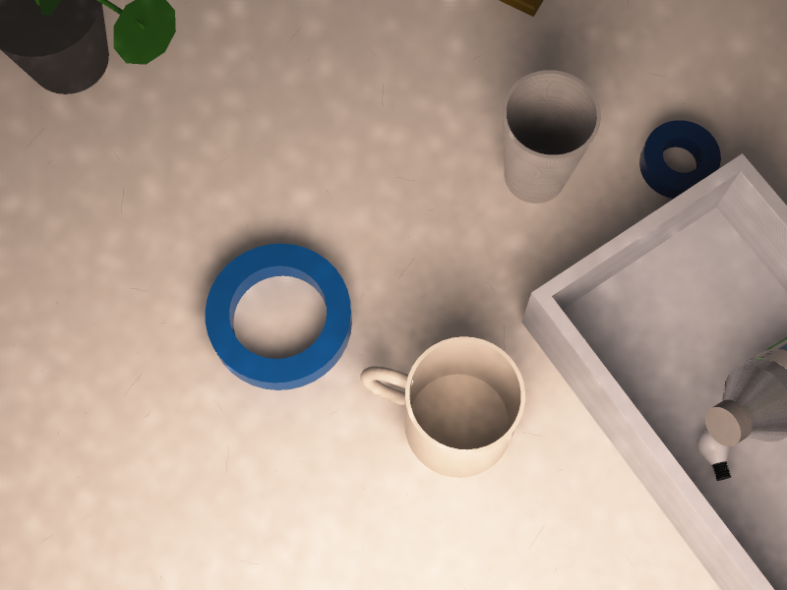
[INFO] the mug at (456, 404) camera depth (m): 0.896
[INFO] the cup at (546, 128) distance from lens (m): 0.935
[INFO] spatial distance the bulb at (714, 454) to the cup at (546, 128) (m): 0.289
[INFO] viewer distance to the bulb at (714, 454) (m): 0.864
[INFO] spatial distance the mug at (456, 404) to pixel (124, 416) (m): 0.259
